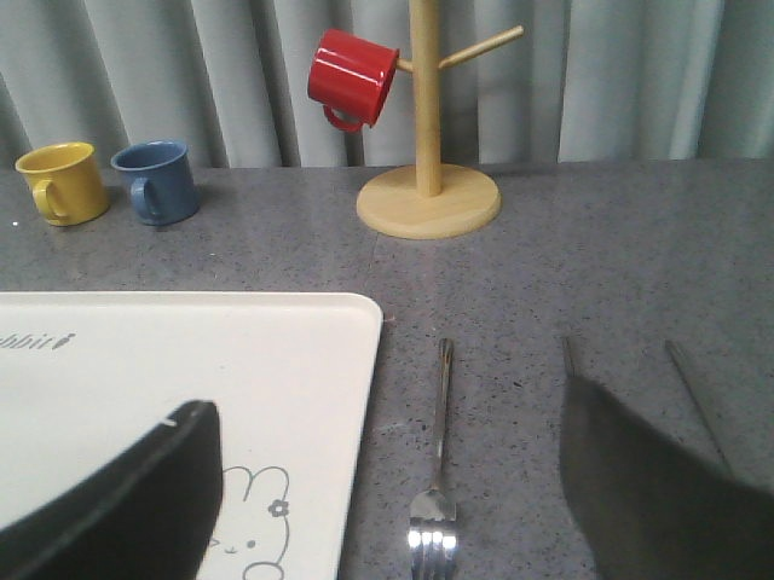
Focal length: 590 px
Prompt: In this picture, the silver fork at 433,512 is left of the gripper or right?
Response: Right.

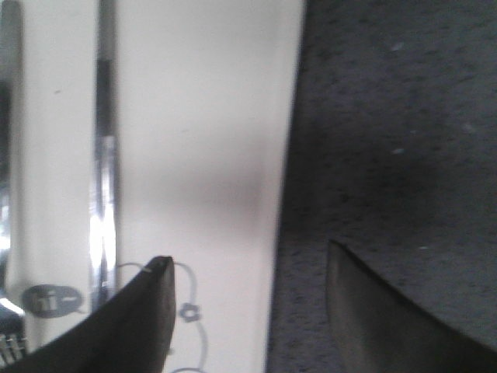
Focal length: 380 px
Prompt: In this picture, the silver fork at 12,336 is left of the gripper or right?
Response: Left.

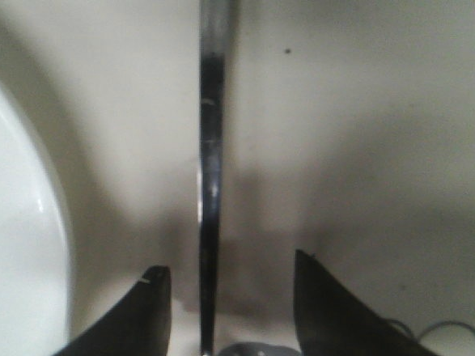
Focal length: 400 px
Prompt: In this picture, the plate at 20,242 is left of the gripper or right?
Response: Left.

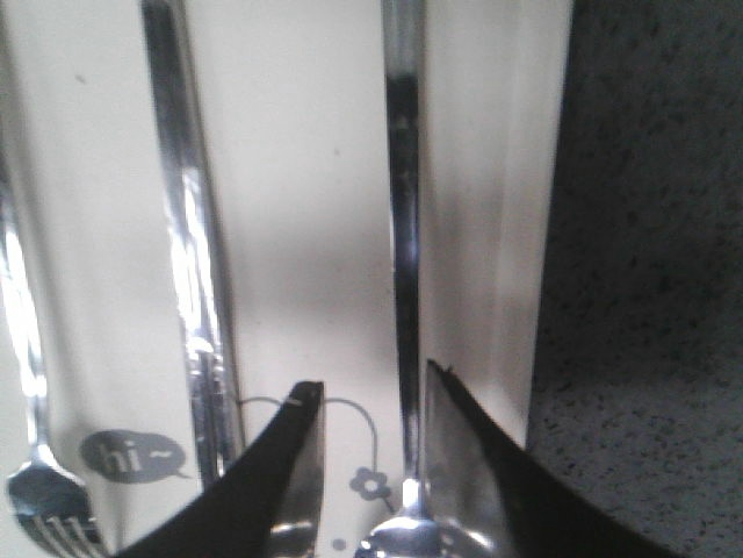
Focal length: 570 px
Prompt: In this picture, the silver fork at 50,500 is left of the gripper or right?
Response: Left.

